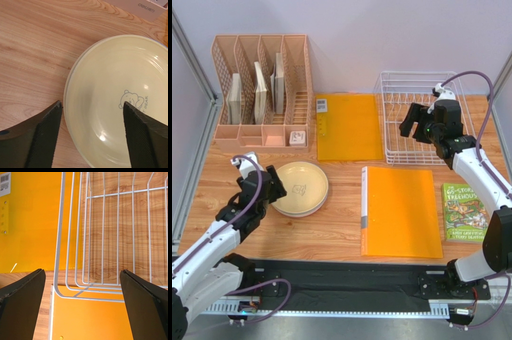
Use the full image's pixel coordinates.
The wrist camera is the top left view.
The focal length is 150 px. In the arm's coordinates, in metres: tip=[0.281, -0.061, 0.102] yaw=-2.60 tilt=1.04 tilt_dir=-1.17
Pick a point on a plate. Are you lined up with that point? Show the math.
Plate: pixel (131, 80)
Where the gripper would land if lowered straight down: (81, 105)
Error right in the picture: about 0.081 m
Error up in the picture: about 0.041 m
Picture right, in the arm's axes = (cos(yaw), sin(yaw)) = (cos(-2.60), sin(-2.60)) = (-0.857, -0.516)
Picture up, in the arm's axes = (-sin(yaw), cos(yaw)) = (0.516, -0.857)
Move = error right * picture right + error up * picture up = 0.081 * (-0.857, -0.516) + 0.041 * (0.516, -0.857) = (-0.048, -0.077) m
Target = tip + move = (0.281, -0.061) + (-0.048, -0.077) = (0.233, -0.138) m
Length of the move = sqrt((-0.048)^2 + (-0.077)^2) = 0.091 m
Lined up (within 0.02 m)? 0.091 >= 0.02, so no
